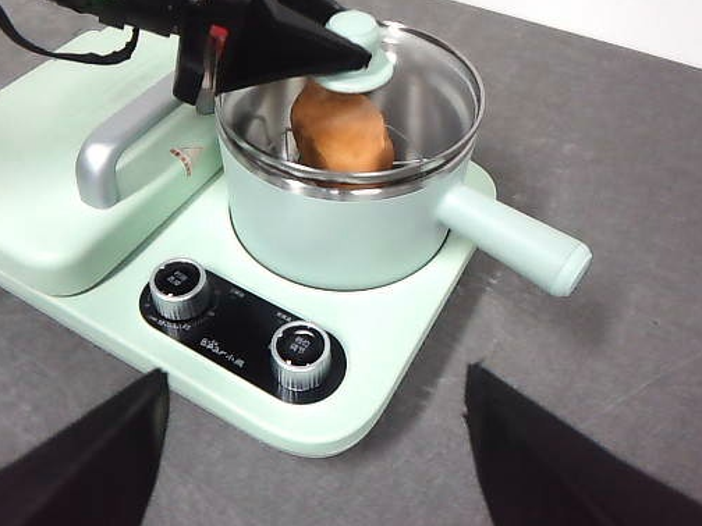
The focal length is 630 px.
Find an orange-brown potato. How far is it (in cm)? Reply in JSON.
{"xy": [339, 128], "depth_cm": 35.8}
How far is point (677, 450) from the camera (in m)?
0.378
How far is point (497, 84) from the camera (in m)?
0.630
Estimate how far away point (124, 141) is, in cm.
37.5
